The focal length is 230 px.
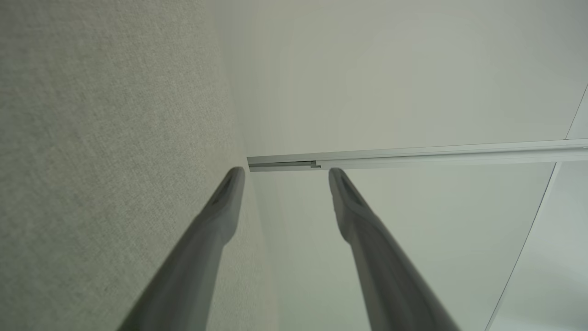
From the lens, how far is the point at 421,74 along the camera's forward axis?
62.2 cm

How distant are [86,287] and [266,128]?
61.6cm

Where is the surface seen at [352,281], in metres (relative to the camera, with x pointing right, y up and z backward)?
(0.270, -0.560, -1.023)

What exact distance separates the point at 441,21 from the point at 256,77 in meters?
0.508

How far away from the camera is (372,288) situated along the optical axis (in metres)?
0.062

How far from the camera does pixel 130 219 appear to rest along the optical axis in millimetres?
159

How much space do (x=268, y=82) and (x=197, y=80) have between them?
413 millimetres

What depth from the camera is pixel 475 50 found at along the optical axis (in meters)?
0.585

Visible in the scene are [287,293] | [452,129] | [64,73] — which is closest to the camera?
[64,73]

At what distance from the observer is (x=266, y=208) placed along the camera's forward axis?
0.871 meters

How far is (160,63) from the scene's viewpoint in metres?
0.199

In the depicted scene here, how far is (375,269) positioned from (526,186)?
3.345 feet

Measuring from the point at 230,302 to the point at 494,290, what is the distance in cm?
122.3

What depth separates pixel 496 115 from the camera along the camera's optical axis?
0.654m

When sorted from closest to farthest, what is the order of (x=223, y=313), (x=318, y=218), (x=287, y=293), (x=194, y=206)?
(x=194, y=206) → (x=223, y=313) → (x=318, y=218) → (x=287, y=293)

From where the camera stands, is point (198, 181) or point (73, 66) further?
point (198, 181)

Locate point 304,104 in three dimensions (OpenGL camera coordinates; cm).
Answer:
(3.3, 16.4, -67.7)

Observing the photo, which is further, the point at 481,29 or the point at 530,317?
the point at 530,317

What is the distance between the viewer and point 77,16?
128 millimetres

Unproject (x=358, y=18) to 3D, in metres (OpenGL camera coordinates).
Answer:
(0.166, 0.360, -0.572)

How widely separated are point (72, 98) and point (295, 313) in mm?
1332

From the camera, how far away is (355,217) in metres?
0.077

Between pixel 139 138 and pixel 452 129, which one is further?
pixel 452 129
